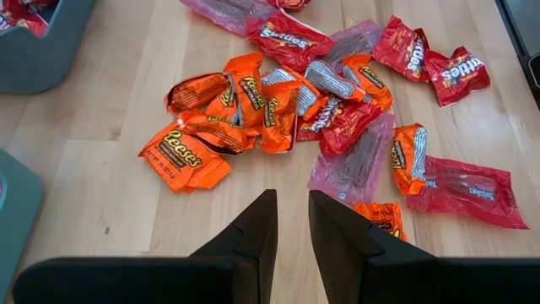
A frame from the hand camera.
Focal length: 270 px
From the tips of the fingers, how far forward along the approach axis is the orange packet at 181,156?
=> around 13.2 cm
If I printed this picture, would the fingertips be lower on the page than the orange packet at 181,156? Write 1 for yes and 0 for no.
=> 1
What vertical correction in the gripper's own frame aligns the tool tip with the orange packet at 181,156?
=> down by 2.9 cm
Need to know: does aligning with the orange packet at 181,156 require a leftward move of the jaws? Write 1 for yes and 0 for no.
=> 1
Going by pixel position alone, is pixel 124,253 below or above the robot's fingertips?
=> below
